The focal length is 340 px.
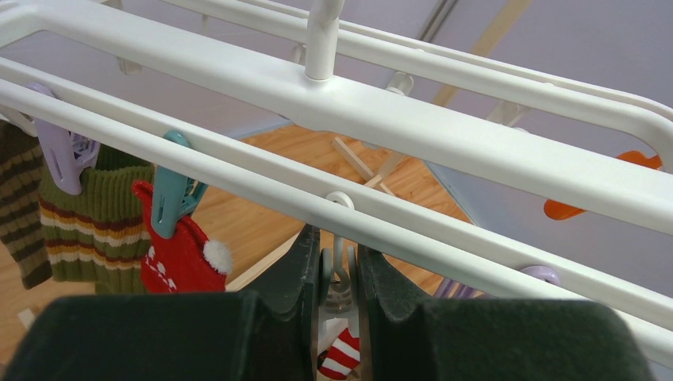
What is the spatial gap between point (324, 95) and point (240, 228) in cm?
51.1

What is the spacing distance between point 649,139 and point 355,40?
156mm

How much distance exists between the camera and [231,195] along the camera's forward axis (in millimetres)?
627

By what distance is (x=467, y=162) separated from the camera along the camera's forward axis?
5.10 inches

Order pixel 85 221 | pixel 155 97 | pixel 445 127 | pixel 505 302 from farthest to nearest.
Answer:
pixel 155 97 > pixel 85 221 > pixel 445 127 > pixel 505 302

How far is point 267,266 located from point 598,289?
52.2 centimetres

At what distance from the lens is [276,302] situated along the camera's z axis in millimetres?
72

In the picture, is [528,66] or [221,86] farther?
[528,66]

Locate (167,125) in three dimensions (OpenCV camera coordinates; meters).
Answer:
(-0.067, -0.026, 0.130)

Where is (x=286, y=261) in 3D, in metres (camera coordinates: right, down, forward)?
(-0.017, 0.021, 0.105)

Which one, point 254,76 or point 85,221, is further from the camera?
point 85,221

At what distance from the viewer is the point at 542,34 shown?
65.0 cm

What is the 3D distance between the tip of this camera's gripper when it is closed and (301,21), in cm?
12.9

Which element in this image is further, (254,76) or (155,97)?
(155,97)

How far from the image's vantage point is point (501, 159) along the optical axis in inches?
4.99

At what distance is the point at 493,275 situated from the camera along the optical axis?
10.2 centimetres

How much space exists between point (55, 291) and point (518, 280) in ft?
1.890

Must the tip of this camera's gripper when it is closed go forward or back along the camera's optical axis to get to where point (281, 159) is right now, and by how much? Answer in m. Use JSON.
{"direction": "back", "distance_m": 0.024}

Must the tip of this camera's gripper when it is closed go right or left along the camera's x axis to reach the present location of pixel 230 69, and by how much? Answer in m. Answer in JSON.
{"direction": "left", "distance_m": 0.044}

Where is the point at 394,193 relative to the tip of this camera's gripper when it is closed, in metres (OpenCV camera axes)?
(0.119, -0.020, 0.630)

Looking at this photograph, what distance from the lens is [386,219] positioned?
11.7cm

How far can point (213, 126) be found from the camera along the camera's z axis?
0.655 meters

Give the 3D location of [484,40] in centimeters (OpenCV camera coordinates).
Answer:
(19.9, -21.5, 47.7)

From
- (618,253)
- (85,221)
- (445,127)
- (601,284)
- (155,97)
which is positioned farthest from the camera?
(618,253)

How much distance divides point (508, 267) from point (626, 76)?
2.221 ft

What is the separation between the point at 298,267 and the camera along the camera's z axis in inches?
3.89

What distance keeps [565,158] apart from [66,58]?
52.9 cm
